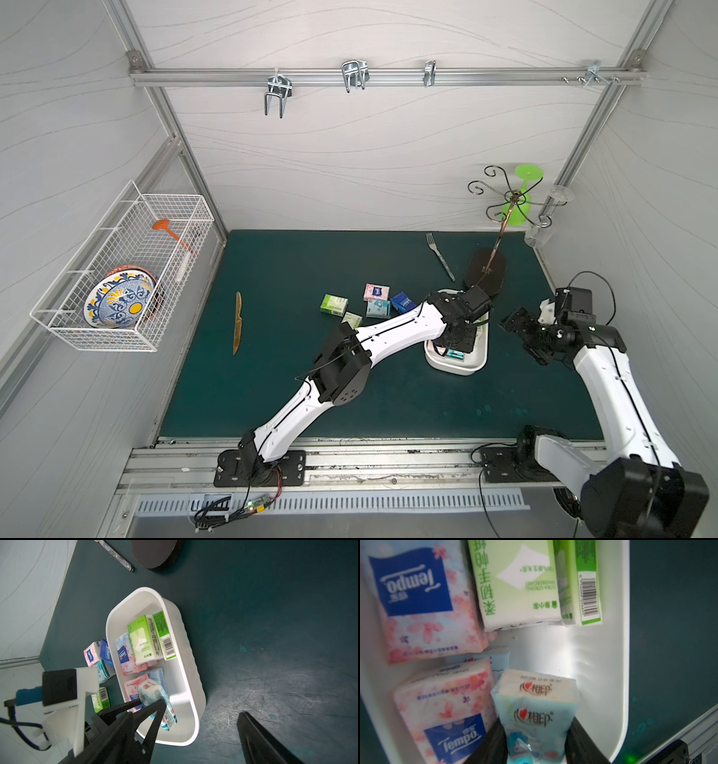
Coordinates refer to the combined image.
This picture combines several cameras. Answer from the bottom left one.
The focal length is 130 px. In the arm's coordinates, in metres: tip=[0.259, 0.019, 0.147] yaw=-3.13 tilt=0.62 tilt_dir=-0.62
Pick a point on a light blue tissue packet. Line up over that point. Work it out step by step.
Light blue tissue packet: at (155, 693)
Where the gripper would land: (224, 673)
Offset right in the picture ≈ -0.095 m
Offset up in the picture ≈ -0.028 m
Picture right, in the arm's axes = (cos(yaw), sin(yaw)) = (cos(-3.13), sin(-3.13)) = (-1.000, -0.012)
Picture up, in the arm's axes = (-sin(yaw), cos(yaw)) = (0.012, -1.000)
Move = offset right · picture right + offset up · picture up = -0.095 · (-1.000, -0.012) + (-0.028) · (0.012, -1.000) = (0.095, 0.029) m
Target = tip + move = (0.259, 0.019) + (0.095, 0.029) = (0.354, 0.048) m
Distance to move = √(0.095² + 0.029²) = 0.099 m
Already lined up (within 0.02 m)? 0.099 ≥ 0.02, so no
